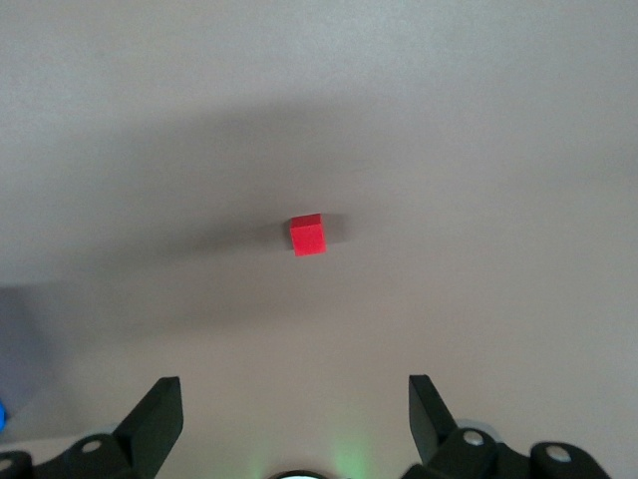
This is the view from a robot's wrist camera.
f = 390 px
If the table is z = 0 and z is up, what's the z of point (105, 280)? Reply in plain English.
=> Point (105, 280) is 0.0 centimetres above the table.
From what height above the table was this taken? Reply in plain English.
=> The camera is 42.8 centimetres above the table.
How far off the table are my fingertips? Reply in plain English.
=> The tool tip's height over the table is 30.2 centimetres.
